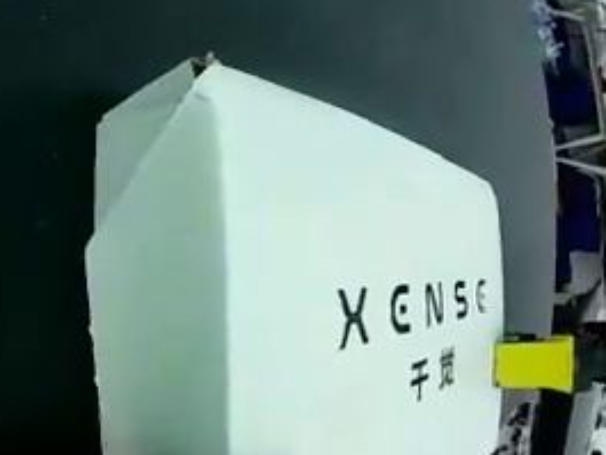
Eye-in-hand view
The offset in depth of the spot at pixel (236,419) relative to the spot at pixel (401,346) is -5 centimetres.
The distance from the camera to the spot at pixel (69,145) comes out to 11 centimetres.
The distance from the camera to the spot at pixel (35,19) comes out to 10 centimetres.
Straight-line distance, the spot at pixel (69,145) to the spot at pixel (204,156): 4 centimetres.
